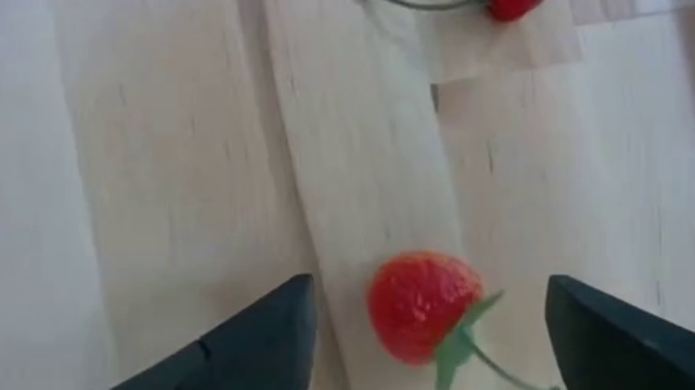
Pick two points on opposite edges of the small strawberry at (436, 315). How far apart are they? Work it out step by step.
Actual size ≈ 4.9 cm
Endpoints: (380, 267), (522, 389)
Size in pixels = √((522 - 380)² + (389 - 267)²) = 187 px
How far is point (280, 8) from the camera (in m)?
0.129
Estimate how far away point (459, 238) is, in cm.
13.0
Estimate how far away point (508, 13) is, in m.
0.127
